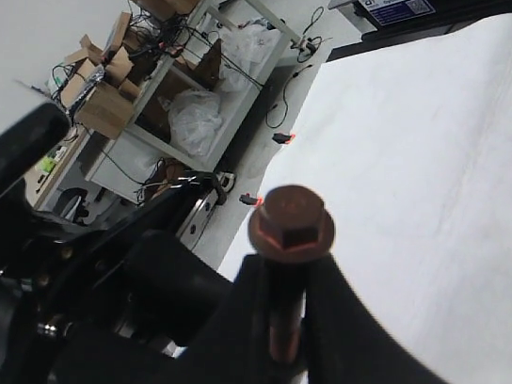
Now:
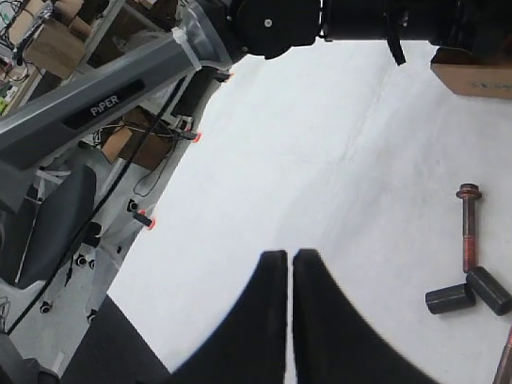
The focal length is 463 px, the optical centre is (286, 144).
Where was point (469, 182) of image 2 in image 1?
out of view
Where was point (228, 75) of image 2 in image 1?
[289, 136]
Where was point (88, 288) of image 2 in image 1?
hidden
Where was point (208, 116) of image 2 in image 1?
[269, 179]
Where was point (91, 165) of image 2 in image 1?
hidden
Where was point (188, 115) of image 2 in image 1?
[230, 172]
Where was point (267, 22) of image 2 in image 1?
moved
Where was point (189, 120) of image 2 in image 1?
[231, 176]
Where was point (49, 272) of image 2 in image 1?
hidden
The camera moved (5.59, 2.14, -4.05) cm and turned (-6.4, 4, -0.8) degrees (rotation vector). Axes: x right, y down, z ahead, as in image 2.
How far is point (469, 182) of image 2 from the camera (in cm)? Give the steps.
Match in image 1: out of view, so can't triangulate
Depth by eye ≈ 41.5 cm
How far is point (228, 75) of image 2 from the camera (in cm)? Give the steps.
Match in image 1: (289, 136)
Lens distortion: small
With the camera's turn undone = (289, 136) rotated by (6.4, -4, 0.8) degrees = (257, 84)
Parallax in x = 257 − 228 = 29 px
Pixels from centre = 257 − 286 = -29 px
Depth = (focal length × move right − pixels from centre × move ahead) ÷ parallax = (463 × 5.59 − (-29) × (-4.05)) ÷ 29 = (2588.17 − 117.45) ÷ 29 = 2470.72 ÷ 29 = 85.2 cm
